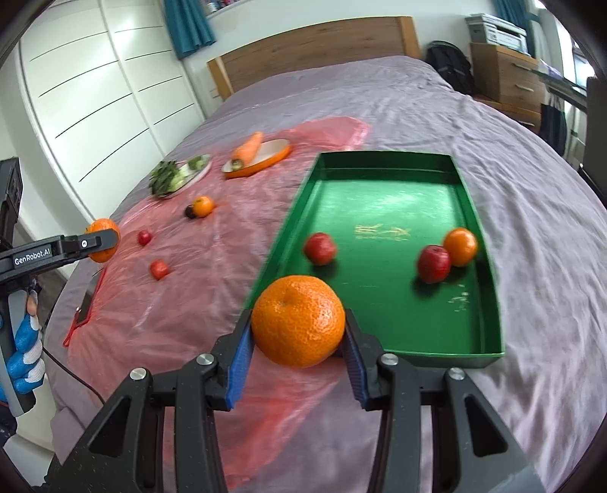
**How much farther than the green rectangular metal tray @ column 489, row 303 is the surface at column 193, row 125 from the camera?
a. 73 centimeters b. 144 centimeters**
b

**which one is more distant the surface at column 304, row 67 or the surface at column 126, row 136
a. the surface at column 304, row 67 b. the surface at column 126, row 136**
a

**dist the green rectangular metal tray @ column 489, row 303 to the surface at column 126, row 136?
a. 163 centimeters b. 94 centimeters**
a

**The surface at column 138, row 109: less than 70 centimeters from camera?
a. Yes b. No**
b

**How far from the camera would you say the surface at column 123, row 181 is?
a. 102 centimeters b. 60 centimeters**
a

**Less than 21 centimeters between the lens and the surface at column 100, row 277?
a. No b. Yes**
a

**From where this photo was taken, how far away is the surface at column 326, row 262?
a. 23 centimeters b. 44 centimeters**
a

